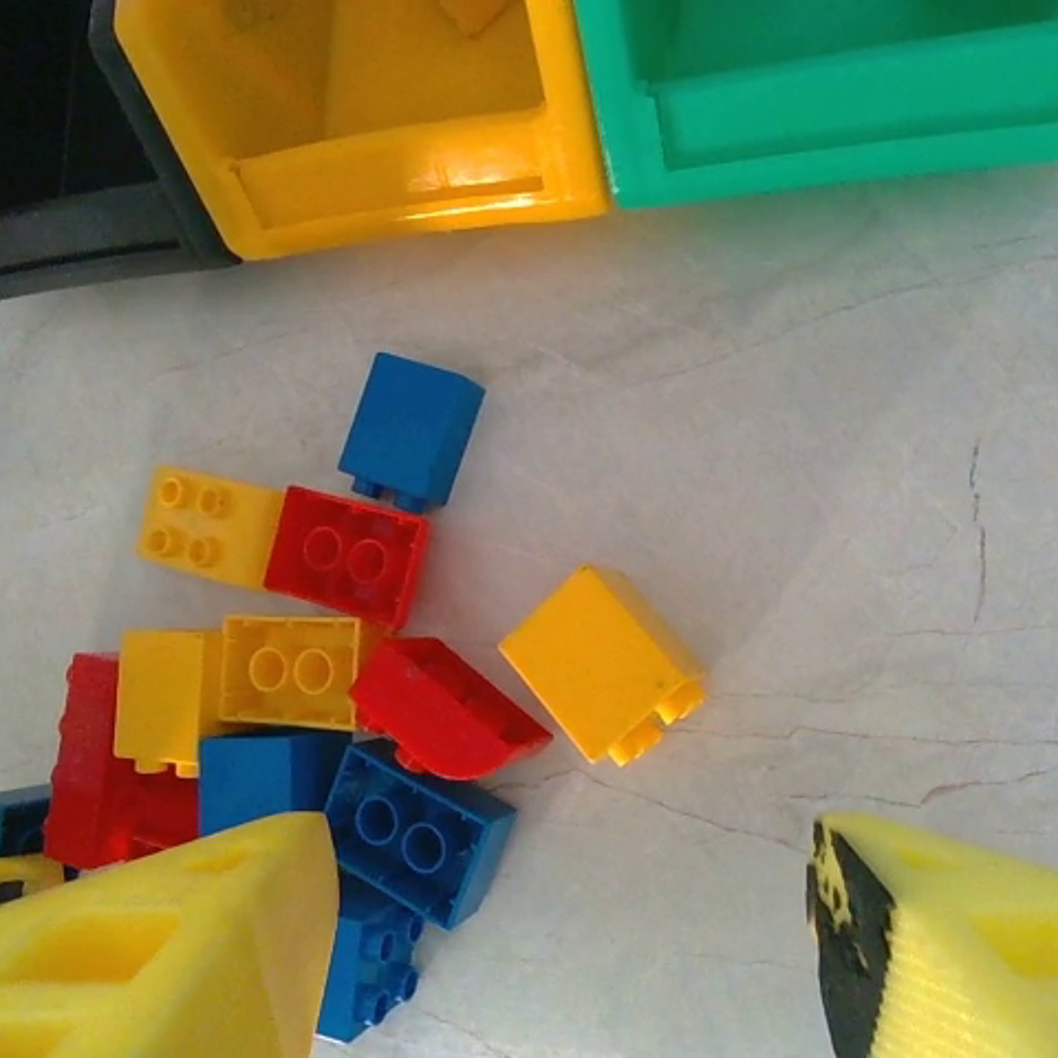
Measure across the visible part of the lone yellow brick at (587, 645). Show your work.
Physical span ≈ 4.9 cm
Edges: (546, 597), (663, 736)
Span in pixels = √((663 - 546)² + (736 - 597)²) = 182 px
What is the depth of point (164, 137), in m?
0.244
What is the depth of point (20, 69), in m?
0.322
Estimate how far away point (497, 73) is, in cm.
27.3
